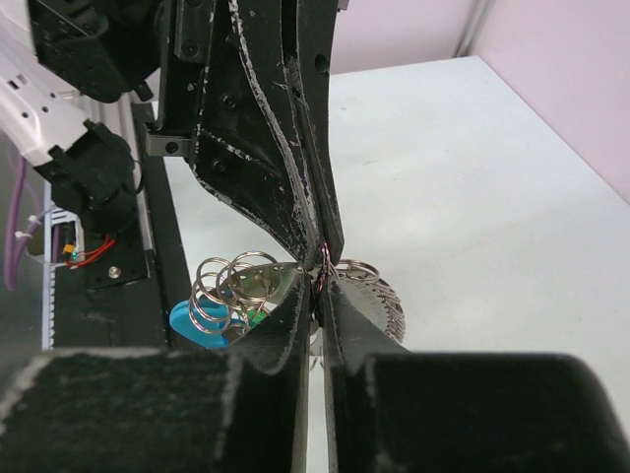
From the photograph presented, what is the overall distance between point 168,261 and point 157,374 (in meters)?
0.498

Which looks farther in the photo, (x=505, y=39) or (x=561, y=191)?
(x=505, y=39)

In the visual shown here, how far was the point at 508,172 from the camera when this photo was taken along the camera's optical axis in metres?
0.645

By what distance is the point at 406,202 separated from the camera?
0.586 metres

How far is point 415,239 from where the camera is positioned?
54.8cm

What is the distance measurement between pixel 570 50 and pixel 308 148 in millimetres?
735

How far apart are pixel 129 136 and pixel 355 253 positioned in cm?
40.7

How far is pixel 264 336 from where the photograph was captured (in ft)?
0.288

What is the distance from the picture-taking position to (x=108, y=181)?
425mm

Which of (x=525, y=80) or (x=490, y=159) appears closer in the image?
(x=490, y=159)

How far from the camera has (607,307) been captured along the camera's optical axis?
0.515m

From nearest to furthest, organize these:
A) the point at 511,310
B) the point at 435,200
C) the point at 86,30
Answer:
the point at 86,30 < the point at 511,310 < the point at 435,200

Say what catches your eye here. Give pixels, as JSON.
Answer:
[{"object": "keyring", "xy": [323, 262]}]

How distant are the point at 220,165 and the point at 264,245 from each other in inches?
13.57

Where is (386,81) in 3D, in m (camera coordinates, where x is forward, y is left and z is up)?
(0.761, -0.133, 0.312)

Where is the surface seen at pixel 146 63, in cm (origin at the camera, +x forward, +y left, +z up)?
(25.5, 11.6, 11.7)

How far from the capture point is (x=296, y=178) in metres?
0.145

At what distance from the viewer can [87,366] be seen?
0.034m
